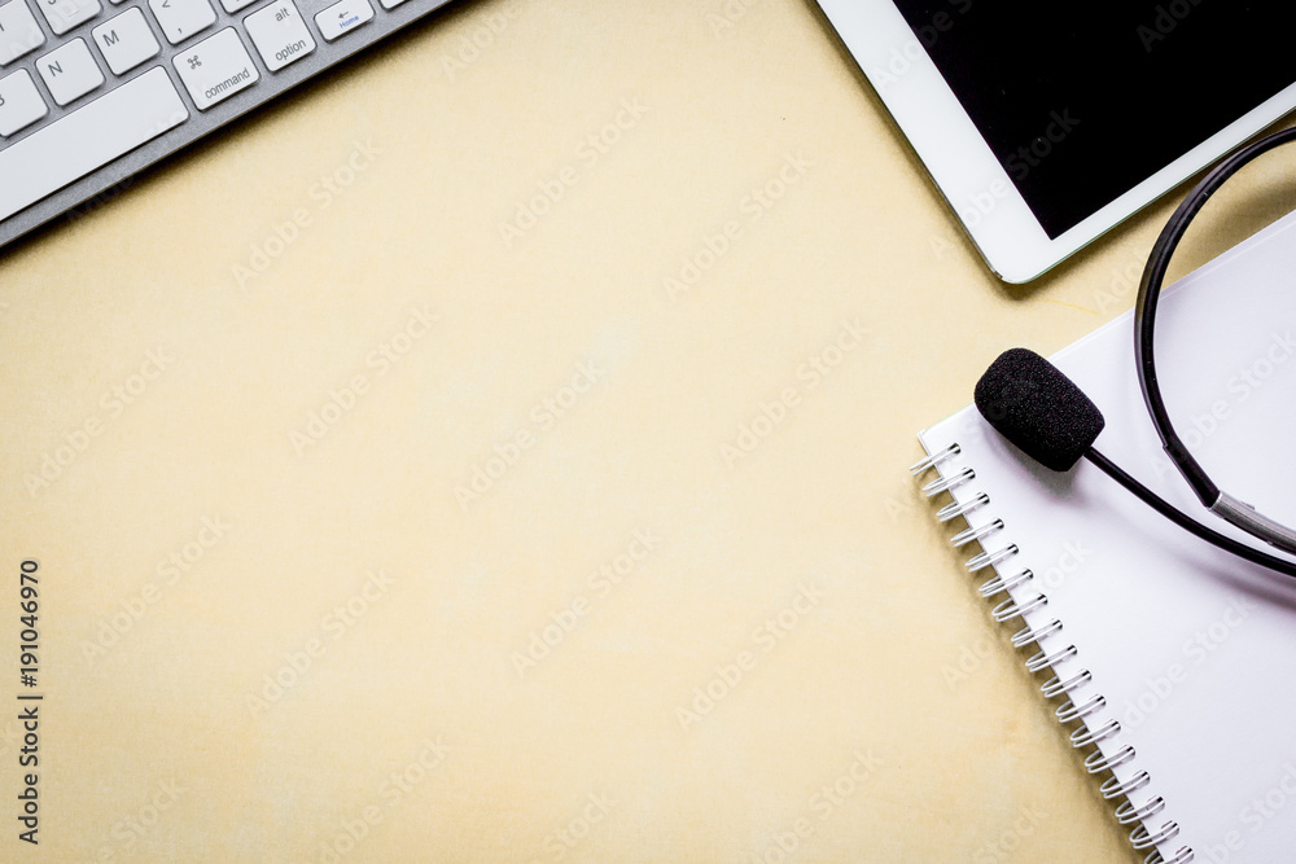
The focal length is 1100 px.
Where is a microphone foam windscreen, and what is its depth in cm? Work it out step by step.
Position in the image: (1038, 408)
Endpoints: (989, 368), (1087, 448)
Apparent size = √((1087 − 989)² + (448 − 368)²) = 127 px
Physical size ≈ 3.6 cm
Depth = focal length × physical size ÷ apparent size = 1100 × 3.6 ÷ 127 = 31.2 cm
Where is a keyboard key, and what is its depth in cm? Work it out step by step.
Position in the image: (215, 69)
Endpoints: (184, 84), (246, 53)
Apparent size = √((246 − 184)² + (84 − 53)²) = 69 px
Physical size ≈ 2.0 cm
Depth = focal length × physical size ÷ apparent size = 1100 × 2.0 ÷ 69 = 31.9 cm
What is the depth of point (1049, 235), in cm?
32.0
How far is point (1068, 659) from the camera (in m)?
0.324
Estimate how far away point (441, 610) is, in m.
0.334
